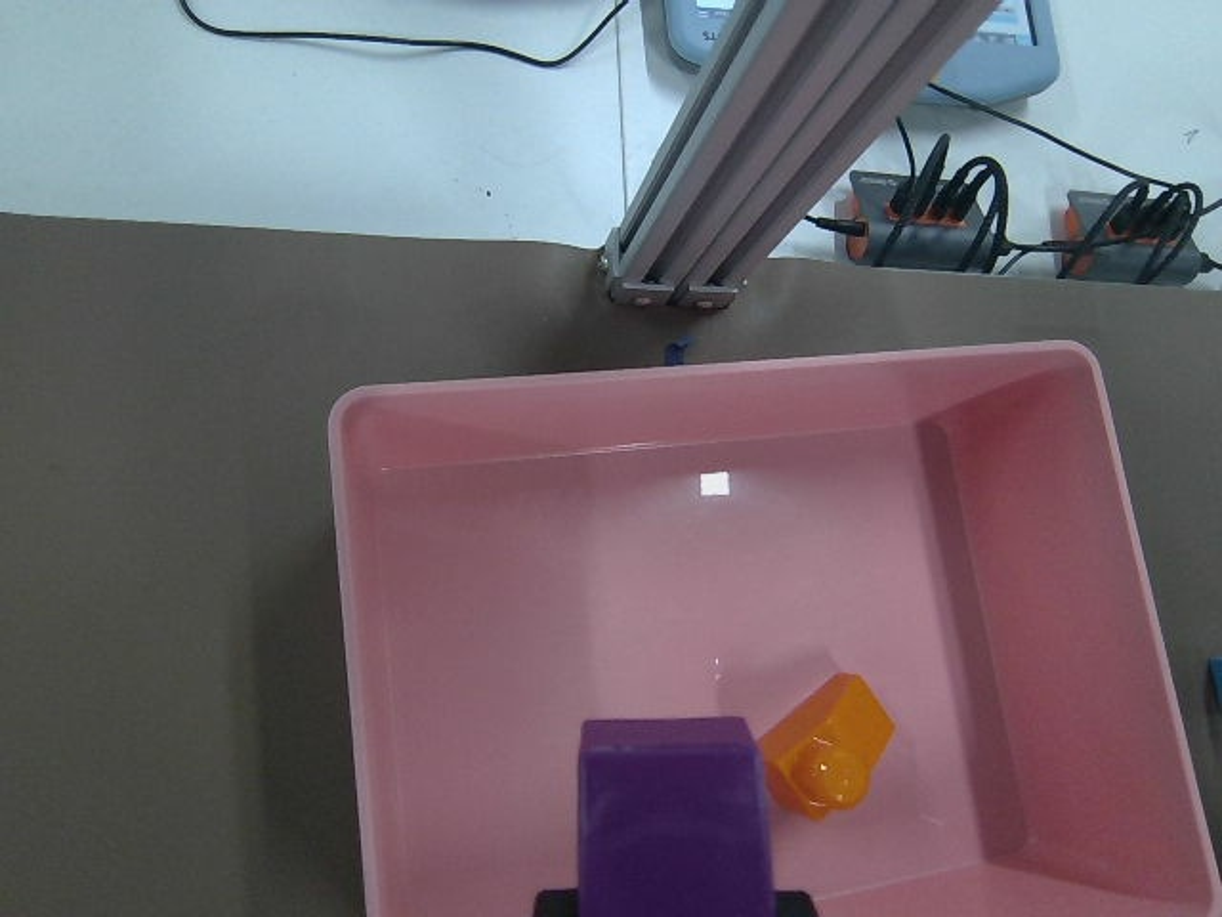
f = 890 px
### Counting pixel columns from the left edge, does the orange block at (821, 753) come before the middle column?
no

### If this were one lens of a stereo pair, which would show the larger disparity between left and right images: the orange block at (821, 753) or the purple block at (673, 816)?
the purple block

